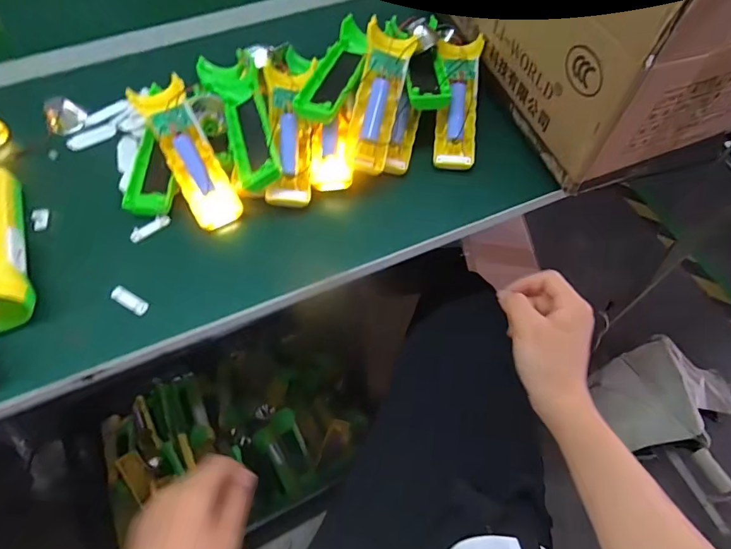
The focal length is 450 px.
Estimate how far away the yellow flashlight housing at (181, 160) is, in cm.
44.5
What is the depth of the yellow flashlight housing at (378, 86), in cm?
45.0
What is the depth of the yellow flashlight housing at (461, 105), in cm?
48.7
